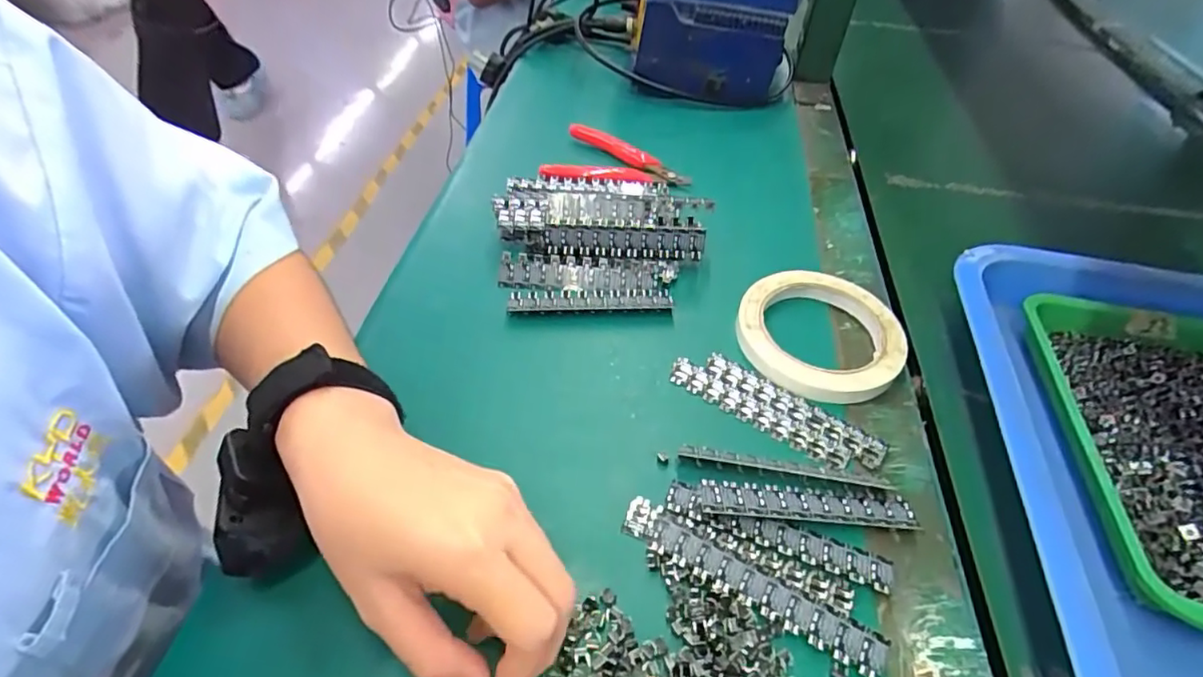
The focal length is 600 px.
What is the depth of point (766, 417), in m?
0.34
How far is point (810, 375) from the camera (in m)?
0.38
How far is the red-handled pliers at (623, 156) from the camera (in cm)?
50.7
